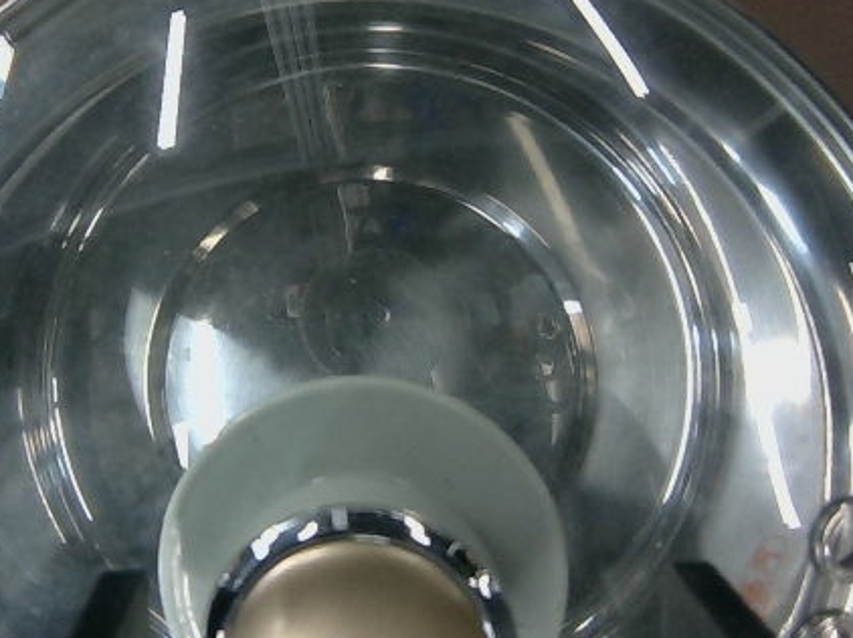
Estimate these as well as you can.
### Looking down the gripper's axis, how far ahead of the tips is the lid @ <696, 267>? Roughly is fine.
0.08 metres

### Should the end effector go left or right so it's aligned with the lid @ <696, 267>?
Right

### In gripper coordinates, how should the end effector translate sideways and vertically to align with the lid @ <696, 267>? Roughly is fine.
Right: 0.08 metres; up: 0.05 metres

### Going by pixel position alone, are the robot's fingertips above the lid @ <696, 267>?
No

